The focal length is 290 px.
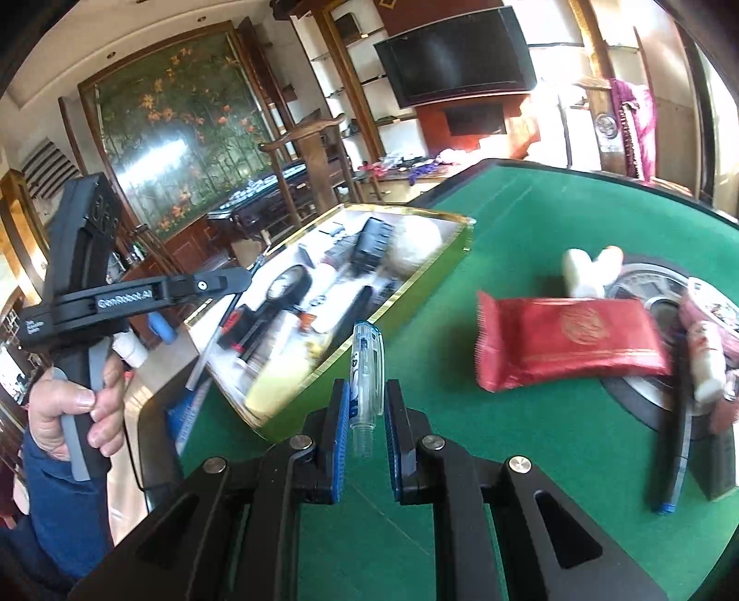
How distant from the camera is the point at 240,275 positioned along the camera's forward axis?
0.653ft

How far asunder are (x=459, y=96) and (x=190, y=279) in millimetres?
2359

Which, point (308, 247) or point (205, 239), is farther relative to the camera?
point (205, 239)

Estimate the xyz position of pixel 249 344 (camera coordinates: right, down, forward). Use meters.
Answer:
(-0.127, 0.033, 0.295)

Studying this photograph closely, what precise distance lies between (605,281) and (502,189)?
32.4 cm

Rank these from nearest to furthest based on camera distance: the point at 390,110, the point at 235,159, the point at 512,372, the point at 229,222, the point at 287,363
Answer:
the point at 512,372
the point at 287,363
the point at 229,222
the point at 390,110
the point at 235,159

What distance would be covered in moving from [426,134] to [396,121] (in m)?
0.333

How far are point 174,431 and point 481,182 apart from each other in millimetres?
664

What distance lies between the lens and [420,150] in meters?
2.356

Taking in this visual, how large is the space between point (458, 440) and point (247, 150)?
334.2cm

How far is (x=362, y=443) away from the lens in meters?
0.111

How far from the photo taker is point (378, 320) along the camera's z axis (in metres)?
0.235

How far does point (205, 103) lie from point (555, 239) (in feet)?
10.872

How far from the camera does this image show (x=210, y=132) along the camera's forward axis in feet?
7.227

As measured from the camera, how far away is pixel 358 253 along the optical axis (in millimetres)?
295

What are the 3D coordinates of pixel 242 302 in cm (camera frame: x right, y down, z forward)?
(-17.1, -1.6, 37.2)

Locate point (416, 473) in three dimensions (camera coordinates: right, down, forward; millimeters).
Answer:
(15, 45, 71)

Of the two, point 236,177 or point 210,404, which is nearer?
point 210,404

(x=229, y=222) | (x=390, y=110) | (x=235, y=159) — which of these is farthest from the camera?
(x=235, y=159)

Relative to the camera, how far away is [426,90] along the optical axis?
1.756 m

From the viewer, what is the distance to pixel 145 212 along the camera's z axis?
6.717ft

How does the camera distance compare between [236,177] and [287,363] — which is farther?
[236,177]

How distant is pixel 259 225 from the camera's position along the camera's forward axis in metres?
1.515
